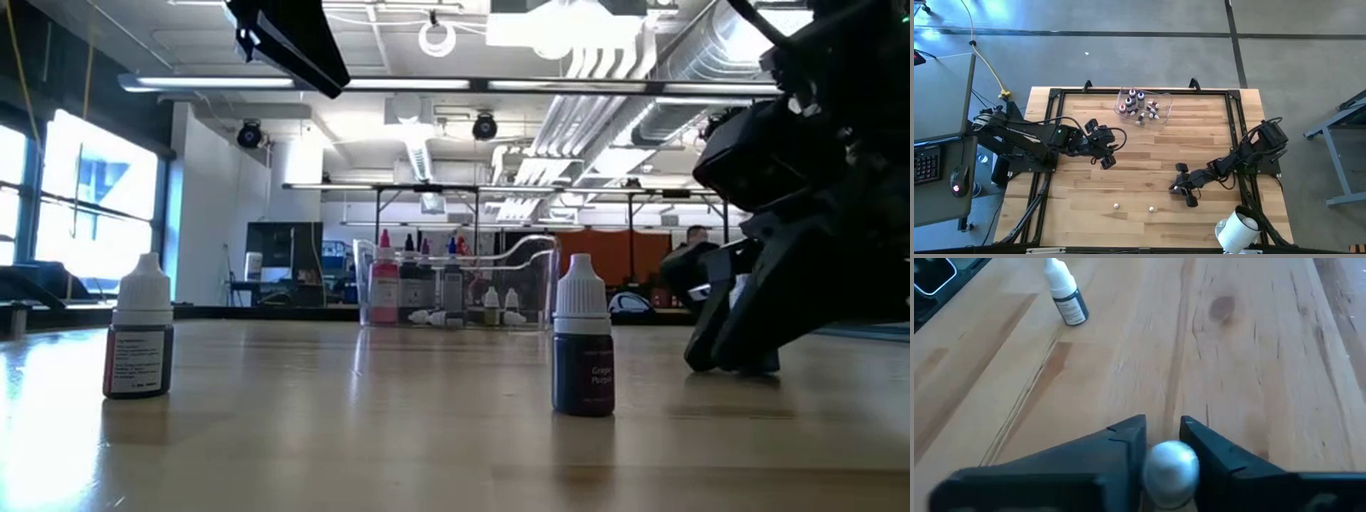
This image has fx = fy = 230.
Aligning the TCP with the white-capped bottle at <1071, 304> requires a shift to the left.
The z-distance from the camera to the white-capped bottle at <1071, 304> is 15.6 centimeters.
In the end effector frame, the vertical misalignment between the approach axis and the white-capped bottle at <1071, 304> is 5.3 centimeters up.
